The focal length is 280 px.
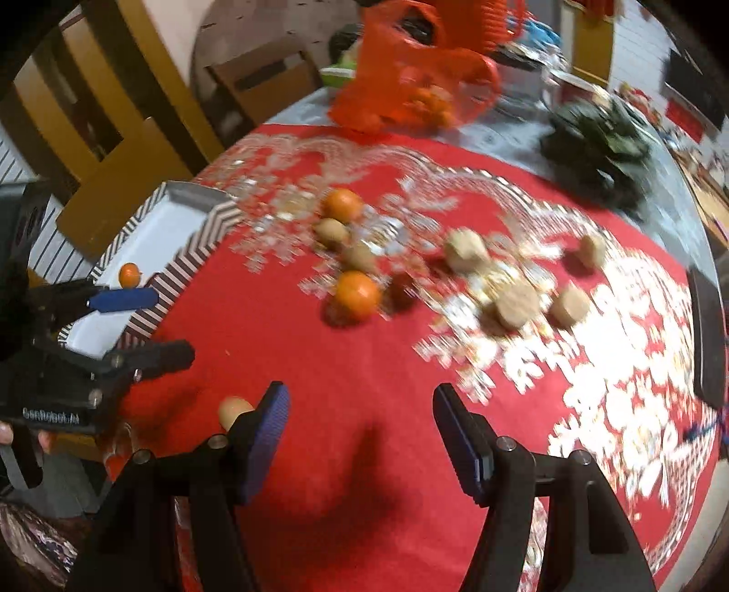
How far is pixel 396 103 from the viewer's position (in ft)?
0.832

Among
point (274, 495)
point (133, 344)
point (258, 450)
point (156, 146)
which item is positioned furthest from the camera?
point (156, 146)

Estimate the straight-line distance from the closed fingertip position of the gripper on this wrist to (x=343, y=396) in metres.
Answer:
0.052

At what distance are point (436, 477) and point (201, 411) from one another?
0.181m

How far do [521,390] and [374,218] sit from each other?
186 millimetres

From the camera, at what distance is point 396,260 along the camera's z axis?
0.217 meters

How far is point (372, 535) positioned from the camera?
13.2 cm

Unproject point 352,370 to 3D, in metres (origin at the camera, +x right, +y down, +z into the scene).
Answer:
(-0.004, 0.037, 0.184)

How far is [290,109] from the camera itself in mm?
442

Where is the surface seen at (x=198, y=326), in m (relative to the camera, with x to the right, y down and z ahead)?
(-0.148, 0.011, 0.228)

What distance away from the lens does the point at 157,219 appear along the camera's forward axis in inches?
13.59

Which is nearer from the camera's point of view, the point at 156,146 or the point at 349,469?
the point at 349,469

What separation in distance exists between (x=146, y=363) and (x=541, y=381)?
0.763 ft

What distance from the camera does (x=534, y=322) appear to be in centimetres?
17.2

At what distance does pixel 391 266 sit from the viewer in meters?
0.215

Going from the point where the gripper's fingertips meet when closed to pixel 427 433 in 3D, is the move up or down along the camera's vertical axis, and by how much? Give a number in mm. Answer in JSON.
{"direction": "down", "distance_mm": 36}

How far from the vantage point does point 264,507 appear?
150 millimetres

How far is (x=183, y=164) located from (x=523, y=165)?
0.821 metres

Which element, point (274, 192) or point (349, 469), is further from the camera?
point (274, 192)

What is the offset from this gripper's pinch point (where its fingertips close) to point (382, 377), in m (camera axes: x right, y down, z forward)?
(0.014, 0.004, 0.049)

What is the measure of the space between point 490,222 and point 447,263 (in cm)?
6.3

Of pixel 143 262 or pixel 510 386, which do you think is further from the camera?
pixel 143 262

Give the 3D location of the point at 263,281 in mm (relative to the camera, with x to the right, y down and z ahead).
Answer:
(-84, -29, 235)

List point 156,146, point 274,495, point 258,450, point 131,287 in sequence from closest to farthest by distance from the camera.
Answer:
point 258,450 < point 274,495 < point 131,287 < point 156,146

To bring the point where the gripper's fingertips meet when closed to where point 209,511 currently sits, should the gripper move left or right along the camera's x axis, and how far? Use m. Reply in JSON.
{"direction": "left", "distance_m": 0.037}

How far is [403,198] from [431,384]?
0.569 ft

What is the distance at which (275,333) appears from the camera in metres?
0.209
